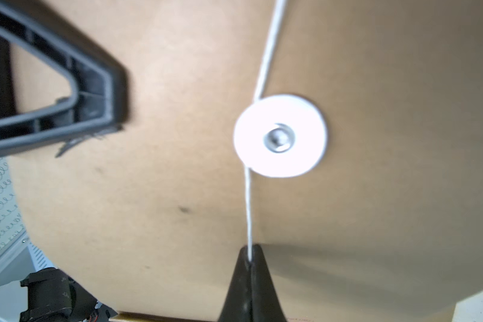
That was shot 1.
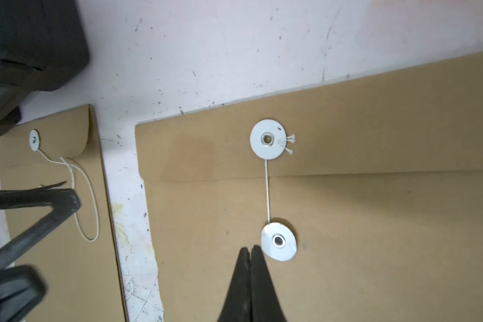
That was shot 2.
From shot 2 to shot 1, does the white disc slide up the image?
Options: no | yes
yes
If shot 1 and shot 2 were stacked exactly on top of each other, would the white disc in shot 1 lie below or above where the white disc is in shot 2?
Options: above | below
above
